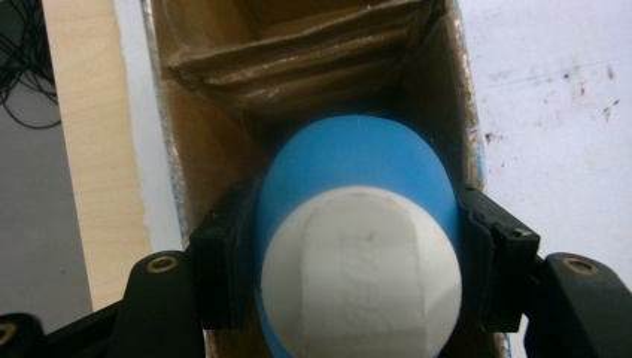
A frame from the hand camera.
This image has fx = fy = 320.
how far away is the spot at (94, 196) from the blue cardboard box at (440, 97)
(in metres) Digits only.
0.337
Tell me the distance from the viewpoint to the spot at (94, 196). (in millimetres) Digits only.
319
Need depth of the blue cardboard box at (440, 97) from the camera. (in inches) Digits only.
4.7
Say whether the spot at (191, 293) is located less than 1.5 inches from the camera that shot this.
No
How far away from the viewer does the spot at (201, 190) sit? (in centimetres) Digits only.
12.6
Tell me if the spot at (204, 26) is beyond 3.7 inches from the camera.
Yes
